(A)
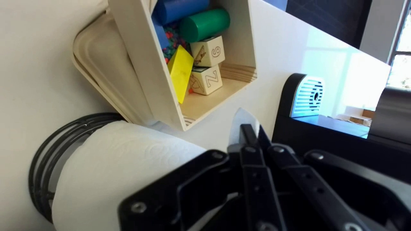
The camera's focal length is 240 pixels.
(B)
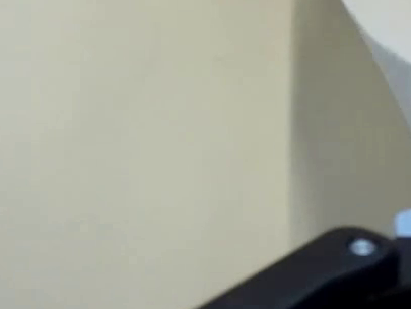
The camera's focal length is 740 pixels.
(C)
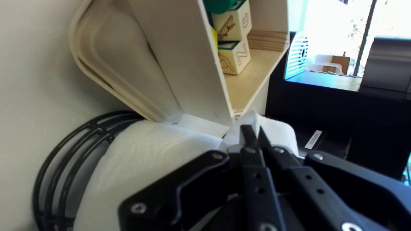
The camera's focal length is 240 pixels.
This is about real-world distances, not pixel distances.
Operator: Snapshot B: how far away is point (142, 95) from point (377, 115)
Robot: 13.2 centimetres
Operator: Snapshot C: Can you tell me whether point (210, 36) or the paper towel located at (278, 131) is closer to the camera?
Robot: point (210, 36)
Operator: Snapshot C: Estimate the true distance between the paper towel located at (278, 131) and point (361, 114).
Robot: 45.2 centimetres
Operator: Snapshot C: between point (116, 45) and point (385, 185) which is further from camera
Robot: point (116, 45)
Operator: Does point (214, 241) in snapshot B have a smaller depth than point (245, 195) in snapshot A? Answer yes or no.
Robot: no
